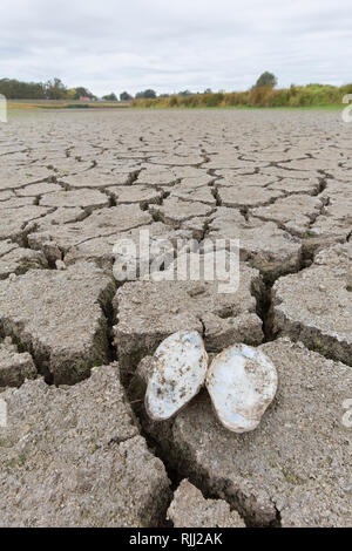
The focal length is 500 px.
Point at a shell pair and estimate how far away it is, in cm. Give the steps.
Location: (222, 380)
Edges: (153, 372), (275, 390)
Span in the image = sqrt((275 - 153)**2 + (390 - 372)**2) = 123 px
Real span ~ 15.0 cm
Depth = focal length * real span / span in the image = 500 * 15.0 / 123 = 61.0 cm
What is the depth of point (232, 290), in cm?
84.9
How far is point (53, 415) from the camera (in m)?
0.612
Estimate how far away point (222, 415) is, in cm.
57.6
